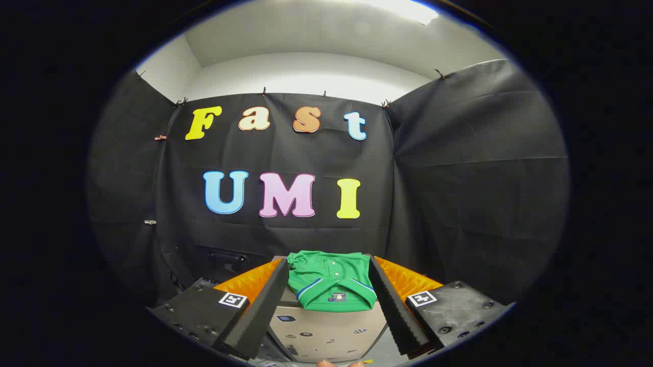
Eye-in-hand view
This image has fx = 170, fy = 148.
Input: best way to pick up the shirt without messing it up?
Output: Pinch it gently and lift slowly, keeping it level.
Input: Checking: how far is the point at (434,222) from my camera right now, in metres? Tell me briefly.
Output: It's about 0.832 m away.
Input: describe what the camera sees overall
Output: A fisheye view looks out between two gripper jaws at a green garment on a light-coloured surface with stickers or markings on it. Behind it, black cloth hangs as a backdrop with colourful letters spelling "Fast UMI". A white wall and ceiling with a light show above the cloth.
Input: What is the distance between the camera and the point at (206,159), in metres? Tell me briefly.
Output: Estimated at 0.933 m.
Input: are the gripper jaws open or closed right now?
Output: The jaws are open, with a wide gap between them.
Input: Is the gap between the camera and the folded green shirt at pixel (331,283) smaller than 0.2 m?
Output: no
